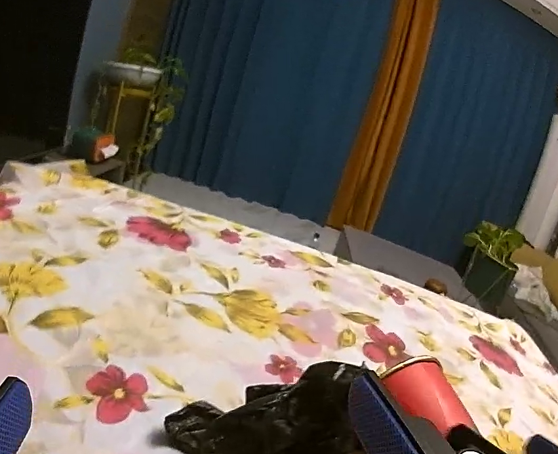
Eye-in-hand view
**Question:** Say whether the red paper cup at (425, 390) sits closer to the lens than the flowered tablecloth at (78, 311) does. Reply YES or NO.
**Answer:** YES

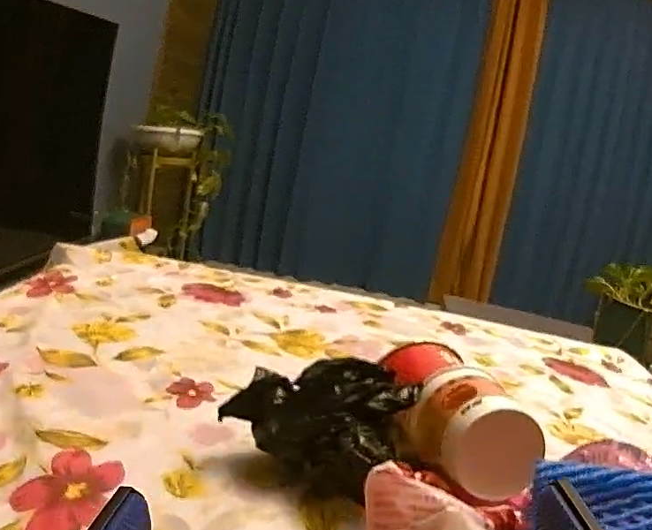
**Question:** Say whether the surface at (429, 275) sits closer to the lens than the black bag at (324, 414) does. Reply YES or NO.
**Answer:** NO

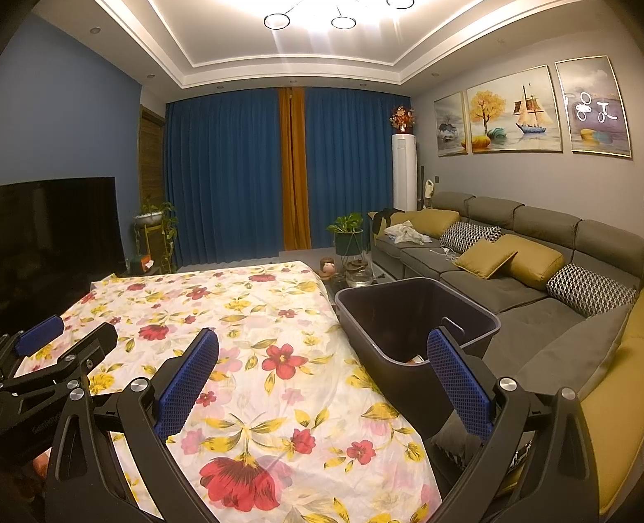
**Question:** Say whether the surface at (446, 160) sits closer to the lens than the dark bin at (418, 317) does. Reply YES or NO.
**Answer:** NO

